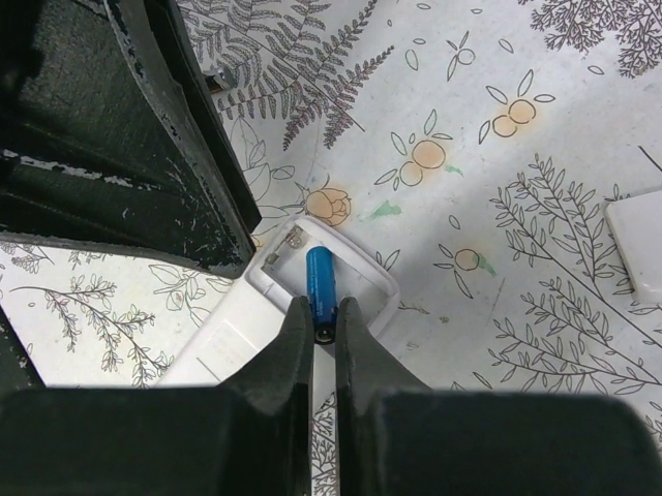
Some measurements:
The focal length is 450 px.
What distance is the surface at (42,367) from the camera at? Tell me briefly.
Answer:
About 20.9 centimeters from the camera.
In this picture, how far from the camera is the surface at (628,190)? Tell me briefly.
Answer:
Maybe 15.1 centimeters.
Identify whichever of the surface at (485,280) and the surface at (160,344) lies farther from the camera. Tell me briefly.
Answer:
The surface at (160,344) is farther.
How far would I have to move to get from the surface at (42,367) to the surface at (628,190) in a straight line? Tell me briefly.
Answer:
Straight line: 25.6 centimeters.
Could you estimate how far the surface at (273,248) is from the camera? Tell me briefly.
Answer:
Somewhere near 17.6 centimeters.
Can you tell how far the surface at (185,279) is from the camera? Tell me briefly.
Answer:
19.5 centimeters or so.
